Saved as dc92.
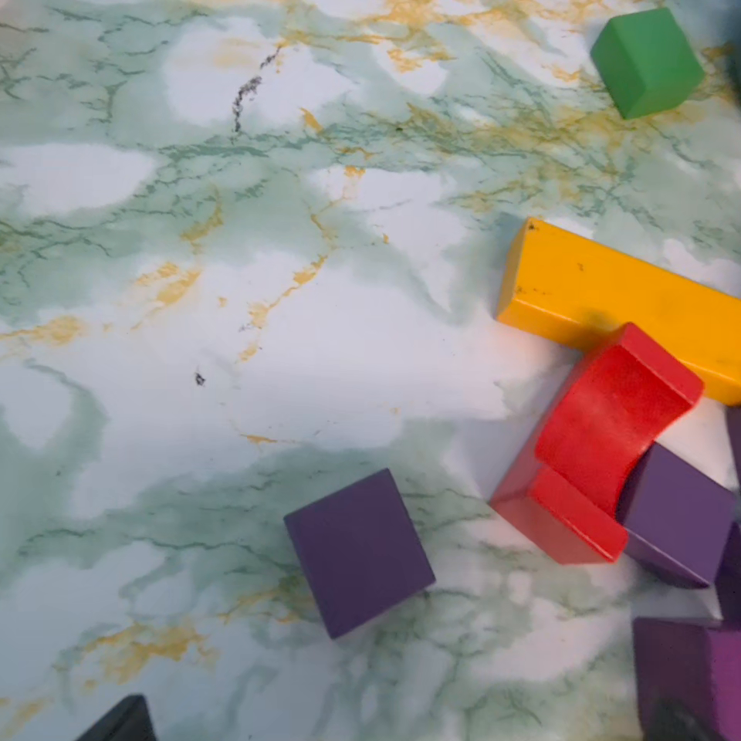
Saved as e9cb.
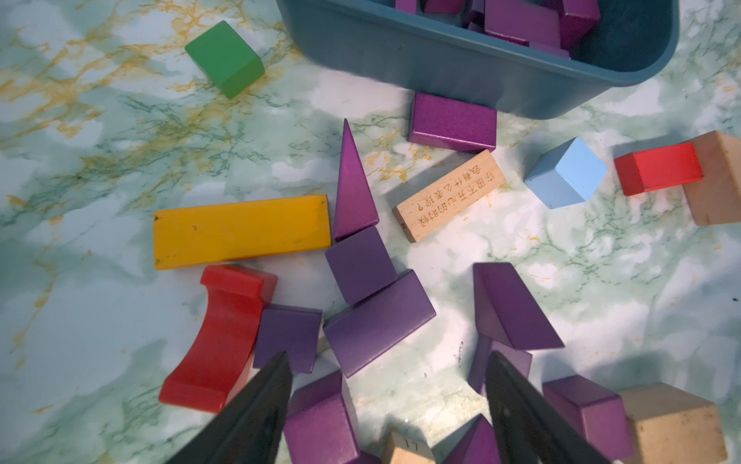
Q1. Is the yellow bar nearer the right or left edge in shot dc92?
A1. right

